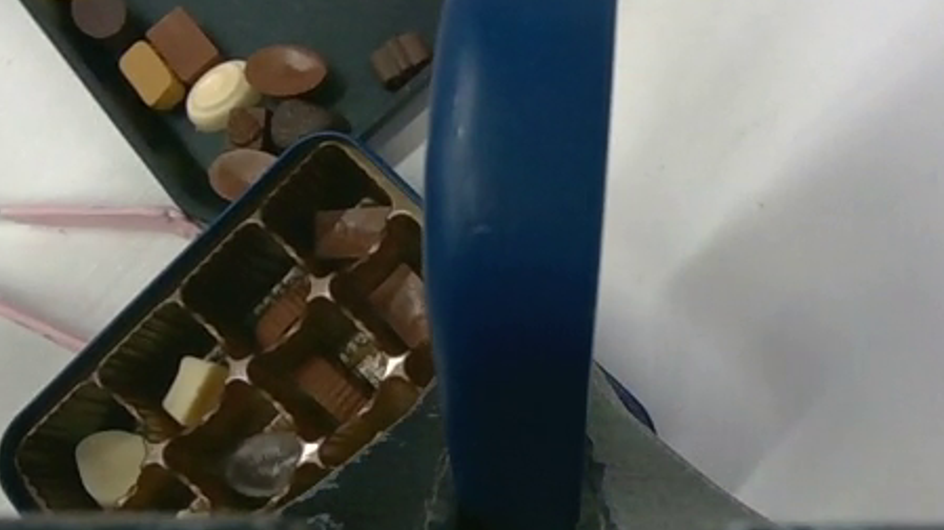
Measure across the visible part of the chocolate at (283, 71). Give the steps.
Actual span ≈ 3.6 cm
Edge pixels: (247, 71), (326, 71)
Span in the image = 326 - 247 = 79 px
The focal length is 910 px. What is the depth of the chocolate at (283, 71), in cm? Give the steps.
Distance = focal length * actual span / span in the image = 910 * 3.6 / 79 = 41.5 cm
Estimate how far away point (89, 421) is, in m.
0.36
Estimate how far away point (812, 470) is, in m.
0.34
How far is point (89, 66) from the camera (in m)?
0.41
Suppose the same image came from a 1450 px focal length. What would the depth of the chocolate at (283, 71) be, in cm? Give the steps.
Distance = focal length * actual span / span in the image = 1450 * 3.6 / 79 = 66.1 cm
